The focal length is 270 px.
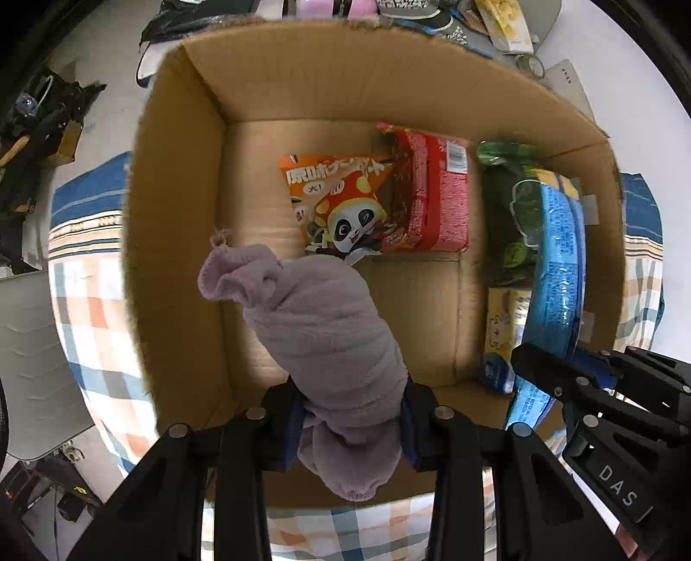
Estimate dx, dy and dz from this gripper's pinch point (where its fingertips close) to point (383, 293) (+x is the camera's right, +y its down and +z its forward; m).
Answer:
(0.029, -0.034, 0.077)

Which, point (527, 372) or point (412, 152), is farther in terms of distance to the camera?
point (412, 152)

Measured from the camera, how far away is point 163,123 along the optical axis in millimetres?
88

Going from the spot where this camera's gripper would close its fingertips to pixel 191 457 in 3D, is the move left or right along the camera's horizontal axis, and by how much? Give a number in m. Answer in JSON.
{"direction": "left", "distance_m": 0.044}

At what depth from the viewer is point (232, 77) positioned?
11.1cm

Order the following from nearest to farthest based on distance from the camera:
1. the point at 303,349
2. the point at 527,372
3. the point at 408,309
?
the point at 303,349 → the point at 527,372 → the point at 408,309

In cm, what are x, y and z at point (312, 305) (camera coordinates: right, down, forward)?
(-0.9, 0.4, 7.0)

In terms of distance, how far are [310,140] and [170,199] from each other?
0.12 m

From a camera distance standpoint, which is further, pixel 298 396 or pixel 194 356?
pixel 194 356

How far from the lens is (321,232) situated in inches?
5.96

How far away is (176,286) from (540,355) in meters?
0.19

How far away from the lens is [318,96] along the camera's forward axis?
0.15m

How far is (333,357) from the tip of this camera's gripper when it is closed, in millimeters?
61

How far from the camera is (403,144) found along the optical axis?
0.17m

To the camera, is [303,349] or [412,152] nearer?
[303,349]

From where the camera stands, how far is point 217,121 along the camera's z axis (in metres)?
0.15

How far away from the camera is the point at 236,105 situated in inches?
5.67

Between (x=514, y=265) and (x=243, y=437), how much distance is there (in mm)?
221

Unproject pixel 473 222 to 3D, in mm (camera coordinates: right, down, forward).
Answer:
(112, -62, 211)

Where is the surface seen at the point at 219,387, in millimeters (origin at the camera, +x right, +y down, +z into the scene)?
(-94, 71, 171)

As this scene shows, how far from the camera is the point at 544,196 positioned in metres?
0.10

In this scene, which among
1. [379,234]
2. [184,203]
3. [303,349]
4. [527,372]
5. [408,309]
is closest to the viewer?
[303,349]

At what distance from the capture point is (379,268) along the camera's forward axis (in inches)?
8.02

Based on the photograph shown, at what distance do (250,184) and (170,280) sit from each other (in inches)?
3.90

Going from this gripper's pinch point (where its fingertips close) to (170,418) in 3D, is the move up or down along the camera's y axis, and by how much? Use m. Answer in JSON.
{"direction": "down", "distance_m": 0.029}

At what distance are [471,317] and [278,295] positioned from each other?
0.672 feet

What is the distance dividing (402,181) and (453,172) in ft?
0.14
